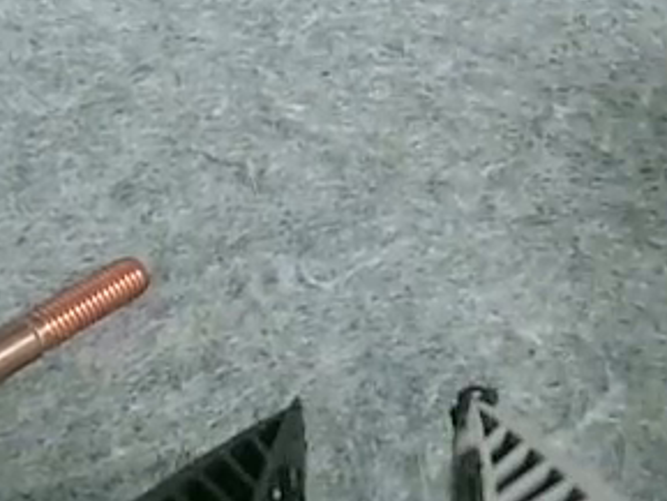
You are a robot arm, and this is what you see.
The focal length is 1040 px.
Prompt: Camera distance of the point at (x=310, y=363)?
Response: Around 22.8 centimeters

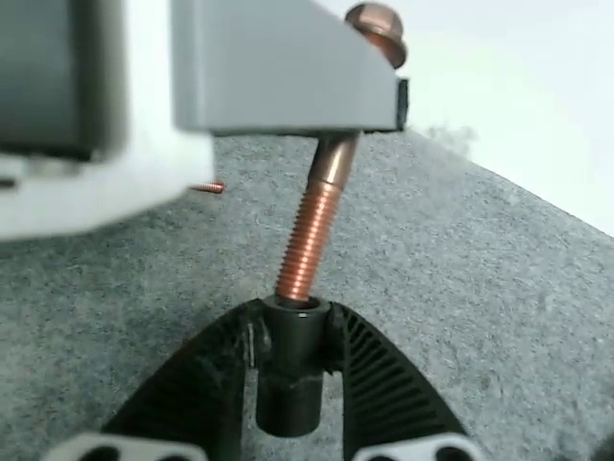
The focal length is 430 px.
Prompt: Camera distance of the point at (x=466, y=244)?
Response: Around 34.4 centimeters

